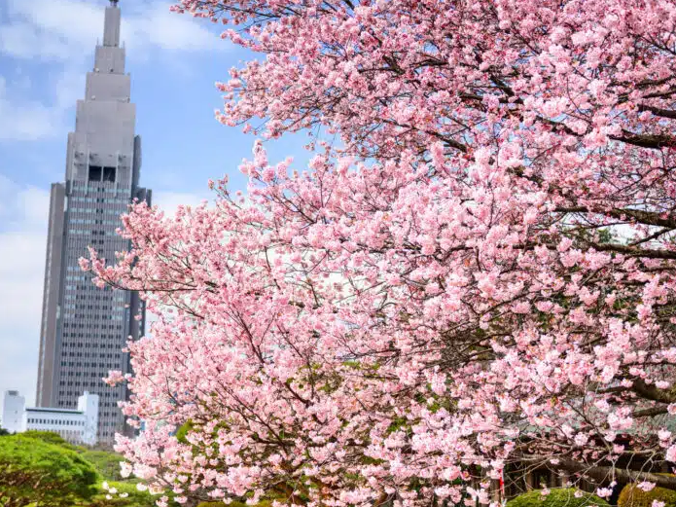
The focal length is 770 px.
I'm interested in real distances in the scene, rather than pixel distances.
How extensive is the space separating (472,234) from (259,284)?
3.22 m

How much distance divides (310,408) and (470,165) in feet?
9.72

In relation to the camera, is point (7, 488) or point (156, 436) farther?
point (7, 488)

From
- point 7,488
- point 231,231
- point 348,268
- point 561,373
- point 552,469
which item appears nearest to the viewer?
point 561,373

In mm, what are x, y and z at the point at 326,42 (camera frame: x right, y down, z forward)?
(-109, -1956, 7075)

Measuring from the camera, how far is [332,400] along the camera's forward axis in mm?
7460

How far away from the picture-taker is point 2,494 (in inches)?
714

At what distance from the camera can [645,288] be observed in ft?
18.1

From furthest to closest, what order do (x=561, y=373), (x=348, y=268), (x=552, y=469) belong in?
(x=552, y=469), (x=348, y=268), (x=561, y=373)

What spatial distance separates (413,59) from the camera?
6688 millimetres

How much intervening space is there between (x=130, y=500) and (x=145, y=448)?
15.4 m

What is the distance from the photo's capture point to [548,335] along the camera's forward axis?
594 cm

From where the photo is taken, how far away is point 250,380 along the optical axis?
26.1 feet

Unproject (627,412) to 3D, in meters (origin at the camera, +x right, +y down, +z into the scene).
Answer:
(1.94, 1.06, 5.18)

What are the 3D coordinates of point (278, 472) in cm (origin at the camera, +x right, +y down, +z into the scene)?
(-60, 221, 775)

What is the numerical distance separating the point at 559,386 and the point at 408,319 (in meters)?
2.17

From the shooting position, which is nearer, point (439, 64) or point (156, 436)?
point (439, 64)

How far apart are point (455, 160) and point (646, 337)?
7.73 ft

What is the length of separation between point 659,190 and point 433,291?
94.4 inches

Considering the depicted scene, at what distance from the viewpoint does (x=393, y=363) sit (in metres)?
7.22

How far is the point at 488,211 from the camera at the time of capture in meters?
5.21

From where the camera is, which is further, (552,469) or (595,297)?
(552,469)

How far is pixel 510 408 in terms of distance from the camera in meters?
5.16
